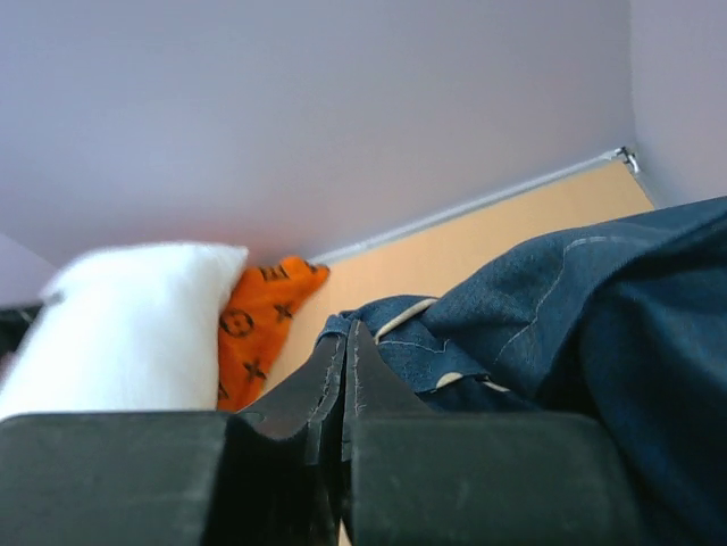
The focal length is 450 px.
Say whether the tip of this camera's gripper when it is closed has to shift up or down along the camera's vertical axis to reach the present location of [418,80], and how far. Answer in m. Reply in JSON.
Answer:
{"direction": "up", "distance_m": 0.323}

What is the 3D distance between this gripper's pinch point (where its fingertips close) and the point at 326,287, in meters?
0.790

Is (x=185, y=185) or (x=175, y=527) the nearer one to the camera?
(x=175, y=527)

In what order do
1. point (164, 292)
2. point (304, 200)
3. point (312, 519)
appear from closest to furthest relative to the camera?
point (312, 519)
point (164, 292)
point (304, 200)

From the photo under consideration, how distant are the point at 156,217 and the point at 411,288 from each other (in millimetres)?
524

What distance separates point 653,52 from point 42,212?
1.085 m

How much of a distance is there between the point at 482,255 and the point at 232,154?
47.7 centimetres

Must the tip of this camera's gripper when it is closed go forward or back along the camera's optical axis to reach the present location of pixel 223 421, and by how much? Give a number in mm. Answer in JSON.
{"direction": "back", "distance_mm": 114}

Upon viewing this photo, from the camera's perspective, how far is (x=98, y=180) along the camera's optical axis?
81.1cm

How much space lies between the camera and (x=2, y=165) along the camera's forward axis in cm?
77.6

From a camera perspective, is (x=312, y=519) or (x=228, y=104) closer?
(x=312, y=519)

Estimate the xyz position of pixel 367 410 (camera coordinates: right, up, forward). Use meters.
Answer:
(0.000, -0.023, 0.079)

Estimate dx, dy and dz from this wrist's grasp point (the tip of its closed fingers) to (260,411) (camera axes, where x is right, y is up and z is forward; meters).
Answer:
(-0.013, -0.004, -0.071)

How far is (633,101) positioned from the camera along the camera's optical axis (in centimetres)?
73.5

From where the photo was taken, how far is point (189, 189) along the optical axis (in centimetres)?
83.7

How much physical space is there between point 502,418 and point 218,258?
752mm

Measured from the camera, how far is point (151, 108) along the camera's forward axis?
710 mm

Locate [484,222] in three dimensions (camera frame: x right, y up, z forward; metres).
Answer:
(0.226, 0.103, 0.855)

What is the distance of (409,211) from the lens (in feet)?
2.980

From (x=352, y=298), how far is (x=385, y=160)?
26.9 centimetres

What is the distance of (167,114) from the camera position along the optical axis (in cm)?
71.9

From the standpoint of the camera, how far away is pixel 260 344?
79.8 cm

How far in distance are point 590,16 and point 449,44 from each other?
198mm

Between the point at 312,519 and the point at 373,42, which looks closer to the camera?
the point at 312,519

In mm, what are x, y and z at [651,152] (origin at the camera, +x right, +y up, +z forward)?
(489, 211, 760)

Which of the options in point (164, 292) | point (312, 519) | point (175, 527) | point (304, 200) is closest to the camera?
point (175, 527)

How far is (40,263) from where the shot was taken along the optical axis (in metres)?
0.921
